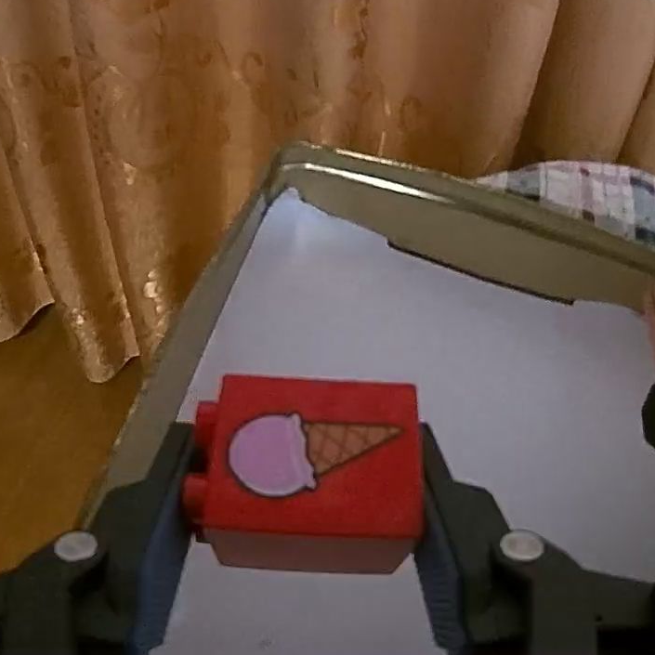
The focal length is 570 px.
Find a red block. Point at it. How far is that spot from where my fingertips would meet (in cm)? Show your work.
Where the fingertips would meet: at (296, 444), depth ≈ 13.1 cm
Red block: at (311, 480), depth ≈ 9.4 cm
Forward = object depth − fingertip depth = 9.4 − 13.1 = -3.7 cm
Right of the fingertips ≈ 0.3 cm
Down from the fingertips ≈ -0.3 cm
Total distance = √(forward² + right² + down²) = √((-3.7)² + 0.3² + (-0.3)²) = 3.7 cm
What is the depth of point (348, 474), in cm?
9.5
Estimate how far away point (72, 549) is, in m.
0.07
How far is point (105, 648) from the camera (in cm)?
6.3
